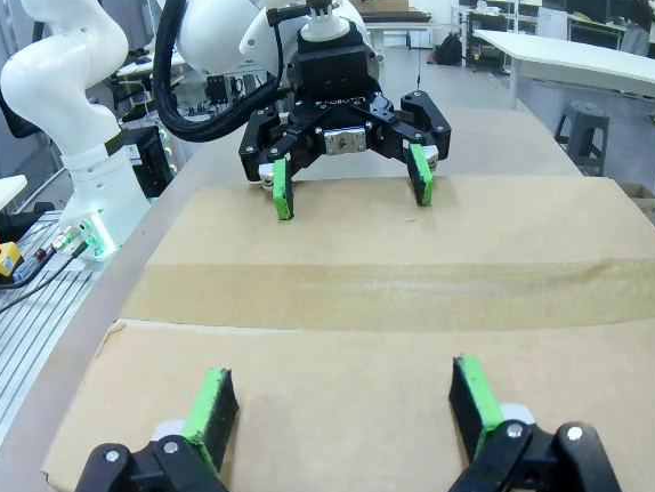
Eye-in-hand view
Is the box at (368,337) out past 270 mm from the camera?
Answer:
nope
95 mm: is point (451,335) farther than that from the camera?
Answer:
yep
Distance of the box at (368,337) relative to point (451,335)? Use mm. Just the number.
Answer:
38
I need the actual distance from point (281,260) to point (364,146), not the on-screen one. Use mm. Just the number.
Answer:
118
